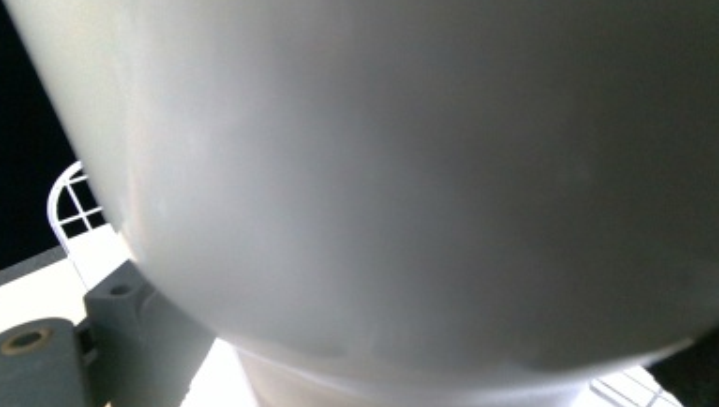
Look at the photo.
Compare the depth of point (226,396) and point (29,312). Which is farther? point (29,312)
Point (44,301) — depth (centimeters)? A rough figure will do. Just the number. 51
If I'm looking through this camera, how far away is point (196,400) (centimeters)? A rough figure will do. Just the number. 38
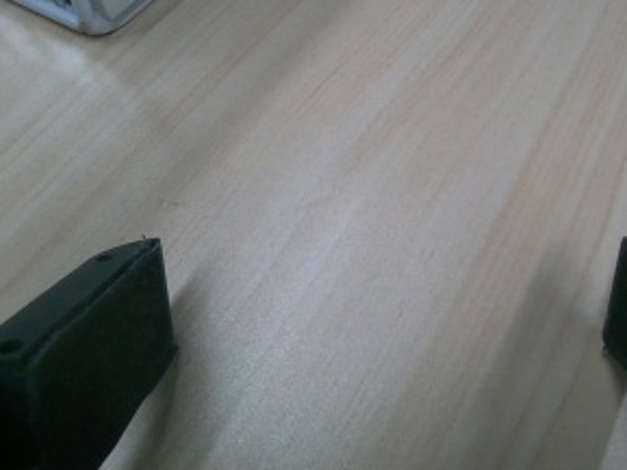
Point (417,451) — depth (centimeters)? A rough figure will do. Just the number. 10
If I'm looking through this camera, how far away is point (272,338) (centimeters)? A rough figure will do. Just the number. 12
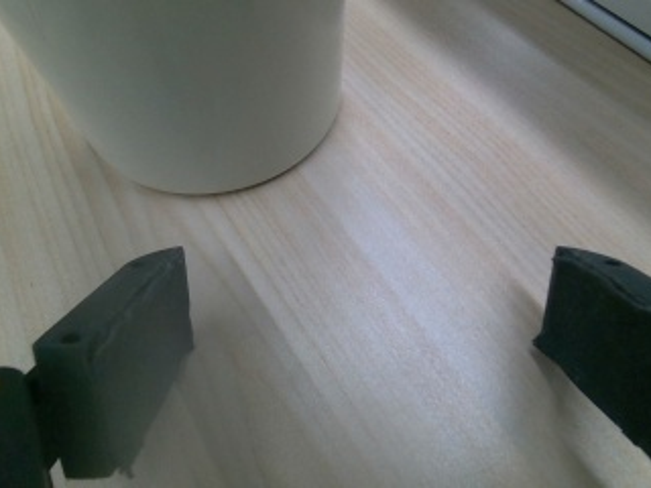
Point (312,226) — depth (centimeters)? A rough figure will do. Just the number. 12
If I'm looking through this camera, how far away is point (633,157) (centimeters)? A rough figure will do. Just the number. 13
